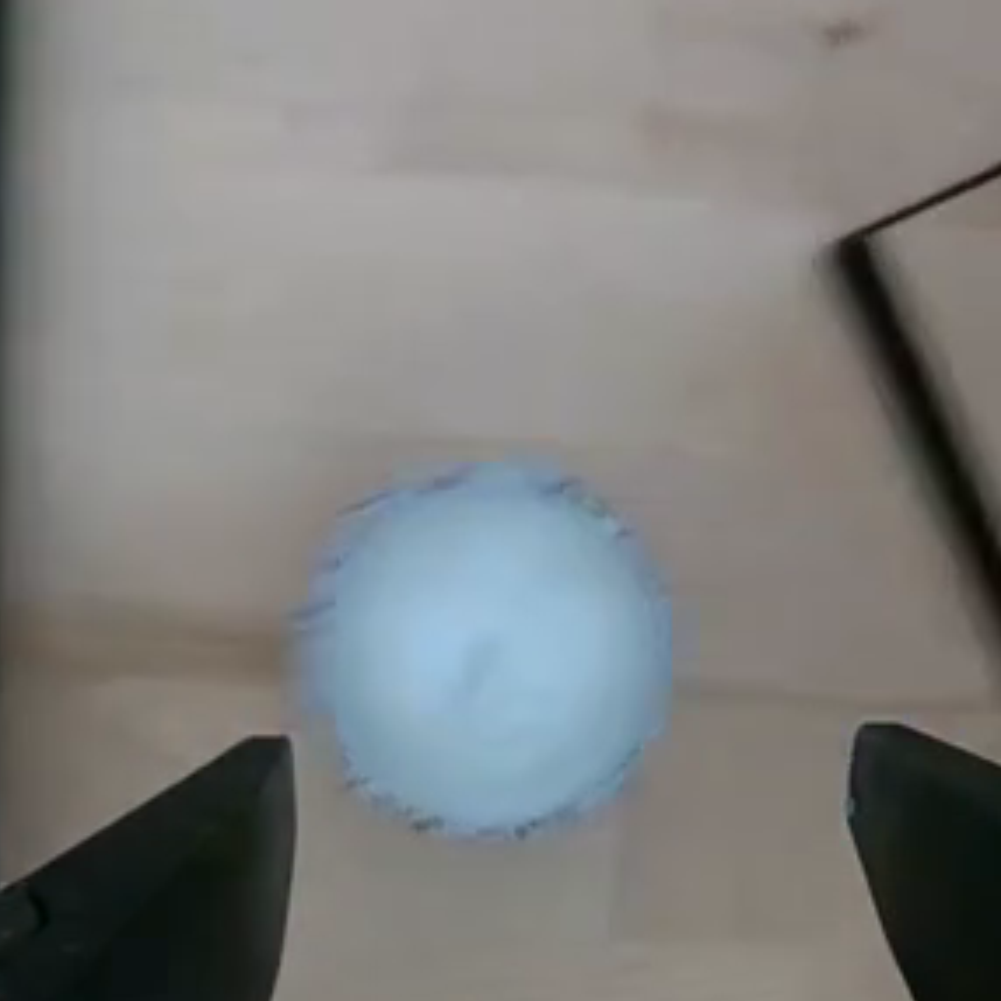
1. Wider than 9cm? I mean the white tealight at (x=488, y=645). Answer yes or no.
No.
